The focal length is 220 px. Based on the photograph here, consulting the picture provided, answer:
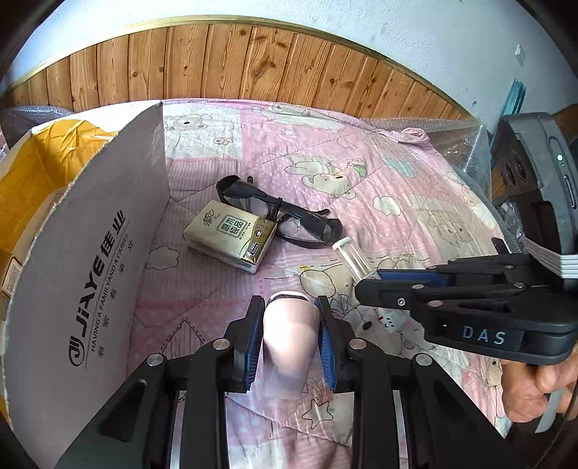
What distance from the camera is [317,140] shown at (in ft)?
1.34

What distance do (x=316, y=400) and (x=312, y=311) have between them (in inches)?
4.35

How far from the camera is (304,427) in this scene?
0.421 ft

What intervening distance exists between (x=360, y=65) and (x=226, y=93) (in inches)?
13.33

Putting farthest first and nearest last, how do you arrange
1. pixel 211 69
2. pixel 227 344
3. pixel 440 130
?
pixel 440 130
pixel 211 69
pixel 227 344

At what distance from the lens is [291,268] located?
216 millimetres

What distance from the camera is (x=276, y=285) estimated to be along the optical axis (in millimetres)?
201

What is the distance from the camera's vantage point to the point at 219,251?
19.0 centimetres

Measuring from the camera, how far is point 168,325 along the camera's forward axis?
0.509ft

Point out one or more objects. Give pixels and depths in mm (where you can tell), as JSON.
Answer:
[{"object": "cardboard box", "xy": [90, 253]}, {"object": "bed", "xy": [398, 173], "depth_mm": 414}, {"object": "tissue packet", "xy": [230, 235], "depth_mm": 191}]

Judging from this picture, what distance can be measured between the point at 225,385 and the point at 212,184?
0.25 m

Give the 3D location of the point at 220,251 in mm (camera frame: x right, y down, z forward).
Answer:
(-60, 6, 188)

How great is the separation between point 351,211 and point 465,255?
0.804 ft

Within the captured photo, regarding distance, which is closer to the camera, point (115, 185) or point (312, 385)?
point (115, 185)

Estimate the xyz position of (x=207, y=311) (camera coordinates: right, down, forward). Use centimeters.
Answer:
(-6.8, 5.6, 17.2)

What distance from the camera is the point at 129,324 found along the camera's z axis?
0.451ft

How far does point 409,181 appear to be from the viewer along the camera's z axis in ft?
1.34

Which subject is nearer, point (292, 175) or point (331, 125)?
point (292, 175)
